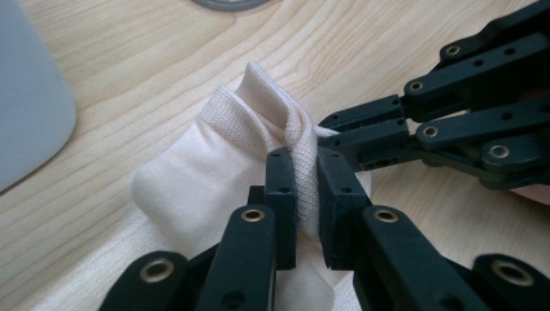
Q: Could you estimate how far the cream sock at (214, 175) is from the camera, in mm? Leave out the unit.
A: 95
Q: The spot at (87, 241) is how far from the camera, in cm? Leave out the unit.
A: 11.2
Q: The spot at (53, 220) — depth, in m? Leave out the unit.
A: 0.113
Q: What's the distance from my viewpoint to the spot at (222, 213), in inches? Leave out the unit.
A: 3.7
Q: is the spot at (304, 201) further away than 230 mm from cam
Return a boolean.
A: false
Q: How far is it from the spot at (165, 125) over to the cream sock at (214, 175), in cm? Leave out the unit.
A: 6.3
